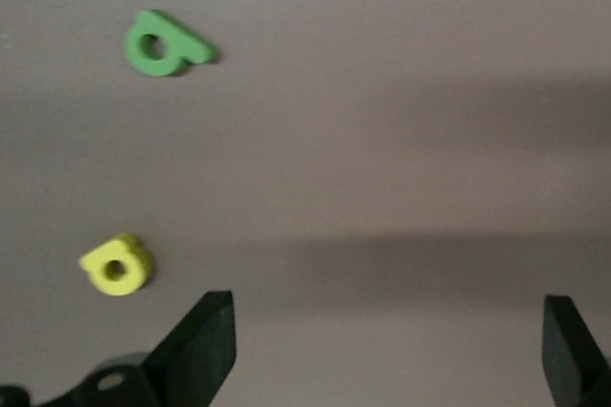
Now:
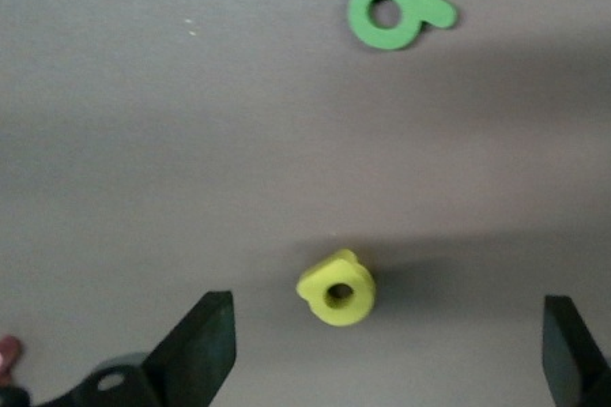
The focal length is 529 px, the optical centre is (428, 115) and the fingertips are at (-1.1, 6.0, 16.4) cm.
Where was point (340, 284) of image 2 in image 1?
[117, 261]
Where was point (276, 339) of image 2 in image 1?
[57, 302]
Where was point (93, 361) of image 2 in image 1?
out of view
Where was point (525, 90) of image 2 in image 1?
[267, 119]
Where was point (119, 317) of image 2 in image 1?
out of view
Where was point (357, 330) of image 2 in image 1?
[128, 300]
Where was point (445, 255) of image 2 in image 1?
[208, 246]
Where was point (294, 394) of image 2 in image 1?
[75, 350]
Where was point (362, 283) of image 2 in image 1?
[137, 262]
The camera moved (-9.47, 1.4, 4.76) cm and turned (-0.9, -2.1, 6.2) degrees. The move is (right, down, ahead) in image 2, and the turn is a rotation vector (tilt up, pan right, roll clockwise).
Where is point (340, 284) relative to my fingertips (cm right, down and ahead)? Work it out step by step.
Same point in image 1: (117, 261)
Lens distortion: small
With the camera's turn undone = (117, 261) rotated by (0.9, 2.1, -6.2) degrees = (160, 280)
Parallax in x = 160 - 340 = -180 px
Pixels from centre = 160 - 428 = -268 px
Depth = (focal length * move right - pixels from centre * move ahead) / parallax = (529 * (-9.47) - (-268) * 4.76) / (-180) = (-5009.63 - (-1275.68)) / (-180) = -3733.95 / (-180) = 20.7 cm
Right of the camera = (x - centre x) * depth / focal length = (340 - 428) * 20.7 / 529 = -3.4 cm
Down from the camera = (y - centre y) * depth / focal length = (284 - 115) * 20.7 / 529 = 6.6 cm
From the fingertips = (right, down, depth) - fingertips = (-3.4, 6.6, 20.7) - (-1.1, 6.0, 16.4) = (-2.3, 0.6, 4.3) cm
Between the fingers? no
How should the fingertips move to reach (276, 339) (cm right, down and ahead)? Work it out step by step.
Same point in image 1: (57, 302)
Lens distortion: small
With the camera's turn undone = (57, 302) rotated by (0.9, 2.1, -6.2) degrees = (108, 325)
Parallax in x = 108 - 276 = -168 px
Pixels from centre = 108 - 428 = -320 px
Depth = (focal length * move right - pixels from centre * move ahead) / parallax = (529 * (-9.47) - (-320) * 4.76) / (-168) = (-5009.63 - (-1523.2)) / (-168) = -3486.43 / (-168) = 20.8 cm
Right of the camera = (x - centre x) * depth / focal length = (276 - 428) * 20.8 / 529 = -6.0 cm
Down from the camera = (y - centre y) * depth / focal length = (339 - 115) * 20.8 / 529 = 8.8 cm
From the fingertips = (right, down, depth) - fingertips = (-6.0, 8.8, 20.8) - (-1.1, 6.0, 16.4) = (-4.9, 2.8, 4.4) cm
Between the fingers? no
